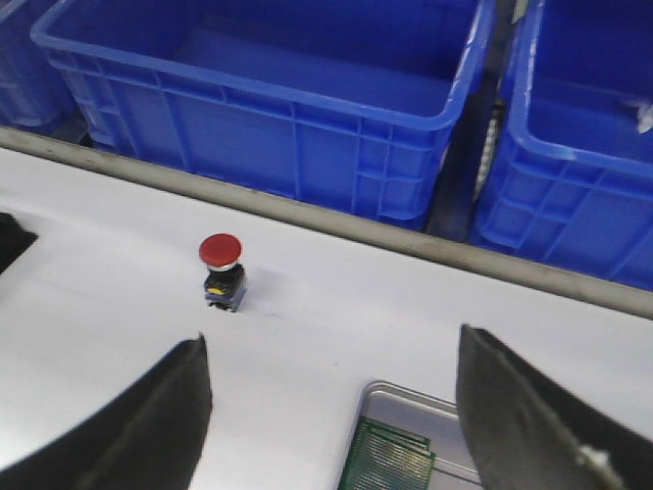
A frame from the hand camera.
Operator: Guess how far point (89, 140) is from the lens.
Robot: around 0.623 m
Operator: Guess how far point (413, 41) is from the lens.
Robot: around 0.693 m
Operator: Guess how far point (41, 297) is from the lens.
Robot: around 0.500 m
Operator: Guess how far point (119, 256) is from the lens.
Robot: around 0.539 m
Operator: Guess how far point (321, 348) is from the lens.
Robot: around 0.471 m
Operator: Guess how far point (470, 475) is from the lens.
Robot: around 0.397 m
